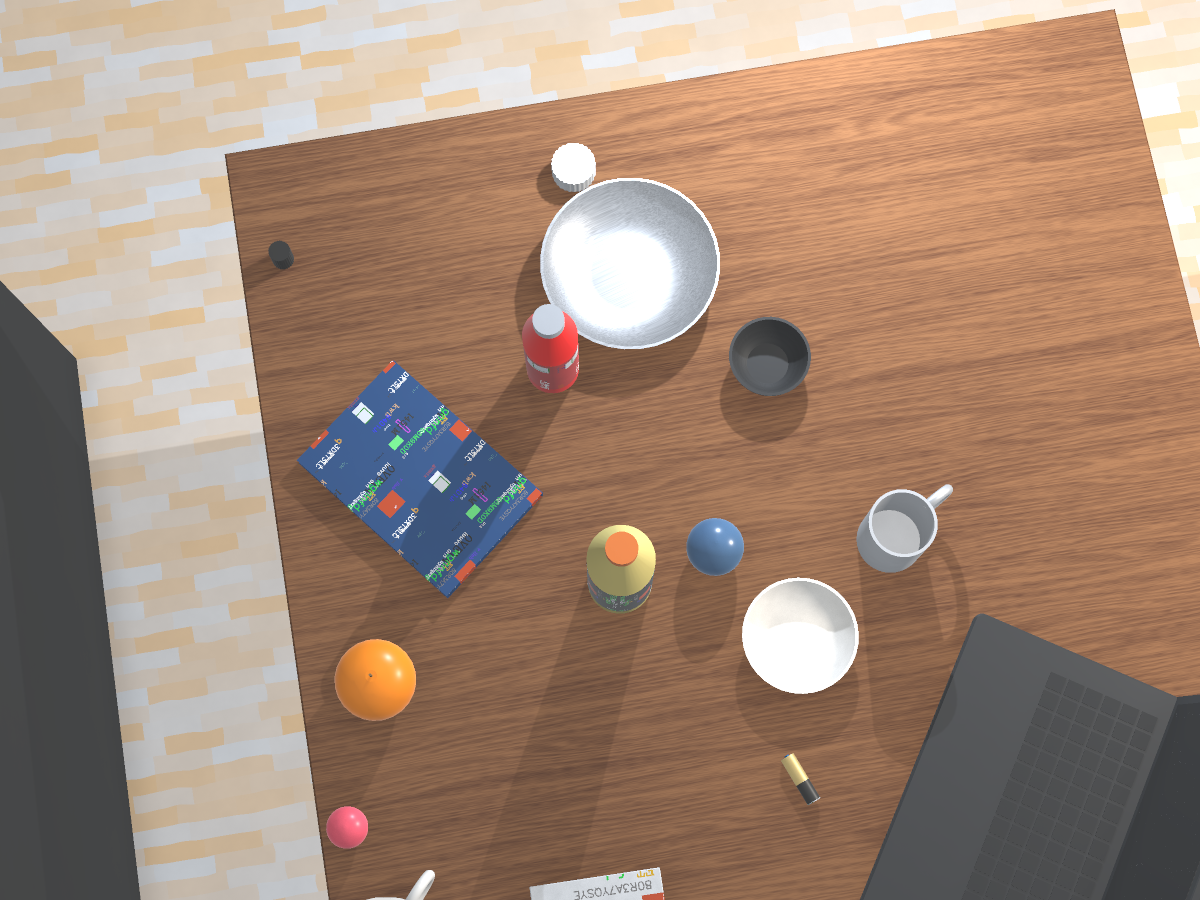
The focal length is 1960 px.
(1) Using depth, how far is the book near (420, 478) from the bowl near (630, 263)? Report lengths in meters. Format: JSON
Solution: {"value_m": 0.31}
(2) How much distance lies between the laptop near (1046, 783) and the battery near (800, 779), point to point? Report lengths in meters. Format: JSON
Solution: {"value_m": 0.24}
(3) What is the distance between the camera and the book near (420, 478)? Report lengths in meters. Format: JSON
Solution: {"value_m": 1.96}
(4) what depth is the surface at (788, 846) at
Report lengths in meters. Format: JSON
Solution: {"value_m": 1.89}
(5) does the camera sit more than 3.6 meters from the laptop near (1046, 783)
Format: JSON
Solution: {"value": false}
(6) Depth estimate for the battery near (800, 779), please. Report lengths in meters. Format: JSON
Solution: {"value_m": 1.89}
